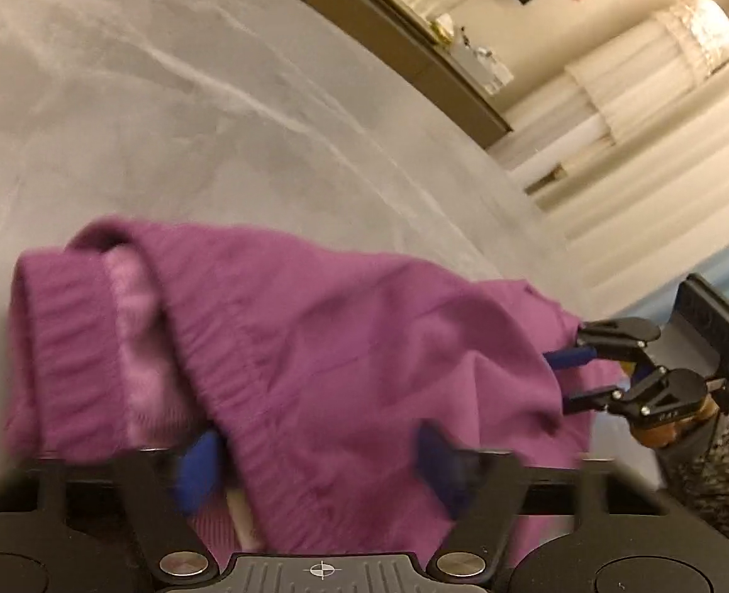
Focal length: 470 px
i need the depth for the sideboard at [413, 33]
1641 mm
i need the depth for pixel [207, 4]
356 mm
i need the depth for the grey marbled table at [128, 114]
218 mm
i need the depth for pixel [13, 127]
158 mm
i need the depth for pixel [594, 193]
2306 mm
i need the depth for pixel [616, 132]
2096 mm
